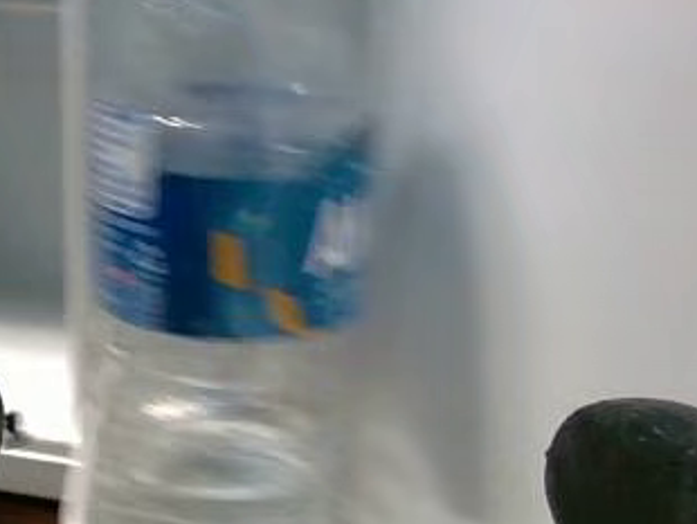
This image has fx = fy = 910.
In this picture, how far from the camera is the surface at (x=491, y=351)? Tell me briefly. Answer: I'd say 0.200m.
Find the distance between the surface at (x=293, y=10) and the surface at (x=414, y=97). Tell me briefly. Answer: Roughly 0.036m in a straight line.
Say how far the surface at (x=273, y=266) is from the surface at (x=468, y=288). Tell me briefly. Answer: approx 0.045m
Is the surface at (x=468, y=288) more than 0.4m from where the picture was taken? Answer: no
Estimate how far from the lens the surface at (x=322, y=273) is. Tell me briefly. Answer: Close to 0.196m.
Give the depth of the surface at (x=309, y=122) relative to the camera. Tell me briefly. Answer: 0.186m or so.
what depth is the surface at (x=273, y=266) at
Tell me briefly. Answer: Roughly 0.185m from the viewpoint.
